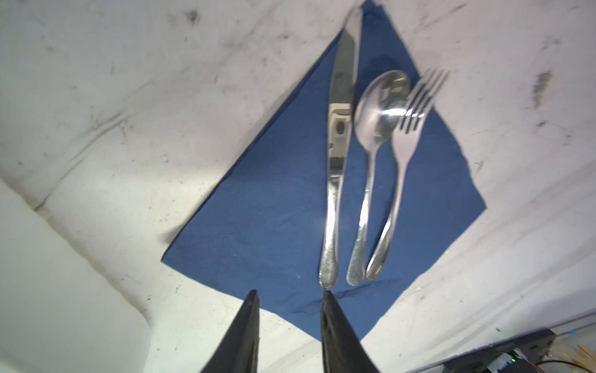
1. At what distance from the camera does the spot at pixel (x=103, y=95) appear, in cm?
~10.9cm
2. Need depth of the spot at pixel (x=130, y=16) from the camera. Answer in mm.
~101mm
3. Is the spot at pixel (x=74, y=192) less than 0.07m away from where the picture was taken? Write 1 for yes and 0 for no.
0
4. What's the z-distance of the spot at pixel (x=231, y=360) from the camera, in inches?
~2.4in
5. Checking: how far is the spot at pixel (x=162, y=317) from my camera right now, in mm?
~164mm
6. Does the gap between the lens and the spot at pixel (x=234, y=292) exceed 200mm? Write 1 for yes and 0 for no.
0
